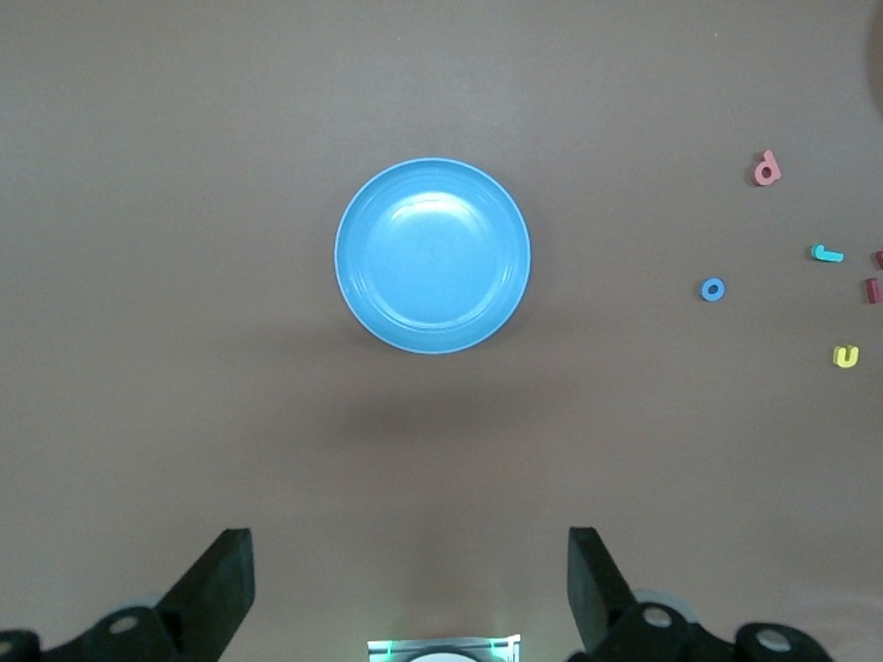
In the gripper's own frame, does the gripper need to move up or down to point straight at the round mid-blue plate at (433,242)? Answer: up
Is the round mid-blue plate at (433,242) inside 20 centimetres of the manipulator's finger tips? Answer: no
